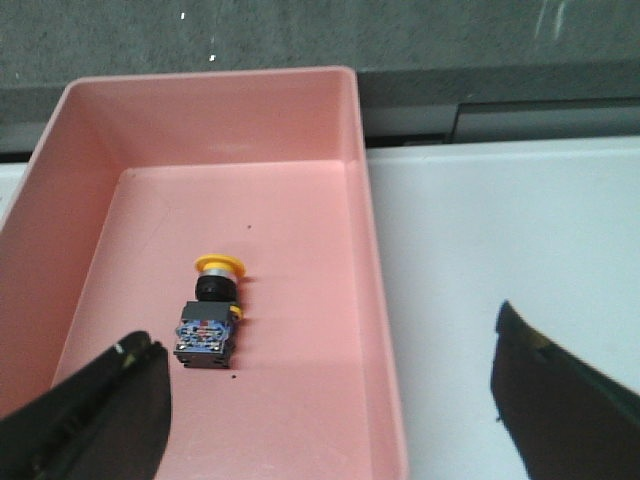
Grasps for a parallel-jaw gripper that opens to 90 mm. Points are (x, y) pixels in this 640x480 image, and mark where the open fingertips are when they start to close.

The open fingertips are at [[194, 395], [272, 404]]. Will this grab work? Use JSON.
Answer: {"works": false, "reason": "misses"}

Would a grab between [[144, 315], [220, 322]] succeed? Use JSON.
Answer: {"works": false, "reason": "finger_hits_object"}

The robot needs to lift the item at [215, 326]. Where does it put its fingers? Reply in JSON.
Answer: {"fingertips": [[170, 337], [250, 342]]}

